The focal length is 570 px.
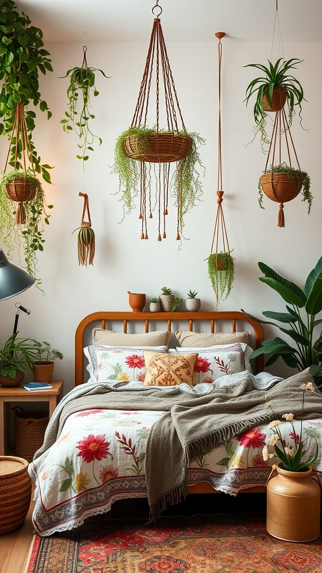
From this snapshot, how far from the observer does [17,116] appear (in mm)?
4199

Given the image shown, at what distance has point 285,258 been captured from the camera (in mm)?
4824

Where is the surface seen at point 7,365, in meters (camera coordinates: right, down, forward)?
(-1.17, 0.60, 4.36)

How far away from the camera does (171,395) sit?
3688 millimetres

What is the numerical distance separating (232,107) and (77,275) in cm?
189

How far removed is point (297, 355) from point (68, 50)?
316 cm

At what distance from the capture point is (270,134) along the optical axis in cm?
477

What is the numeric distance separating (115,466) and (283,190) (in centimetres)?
229

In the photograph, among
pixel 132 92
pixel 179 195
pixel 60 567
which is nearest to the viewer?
pixel 60 567

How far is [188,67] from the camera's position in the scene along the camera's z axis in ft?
15.5

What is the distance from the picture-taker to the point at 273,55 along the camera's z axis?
475cm

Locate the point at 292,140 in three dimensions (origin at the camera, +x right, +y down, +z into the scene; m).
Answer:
(1.09, -1.21, 4.75)

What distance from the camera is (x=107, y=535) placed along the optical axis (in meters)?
2.91

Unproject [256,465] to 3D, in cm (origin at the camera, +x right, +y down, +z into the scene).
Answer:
(50, 94, 301)

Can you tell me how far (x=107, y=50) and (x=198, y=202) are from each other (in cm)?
145

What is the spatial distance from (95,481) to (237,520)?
0.83 m

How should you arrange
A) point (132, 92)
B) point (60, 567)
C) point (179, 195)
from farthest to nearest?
point (132, 92) → point (179, 195) → point (60, 567)

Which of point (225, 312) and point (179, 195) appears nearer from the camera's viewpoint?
point (179, 195)

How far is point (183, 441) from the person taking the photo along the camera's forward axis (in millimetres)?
2998

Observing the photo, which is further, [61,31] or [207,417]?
[61,31]

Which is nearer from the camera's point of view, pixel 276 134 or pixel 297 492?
pixel 297 492

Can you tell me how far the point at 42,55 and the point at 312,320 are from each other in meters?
2.91

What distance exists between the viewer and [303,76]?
15.6 feet
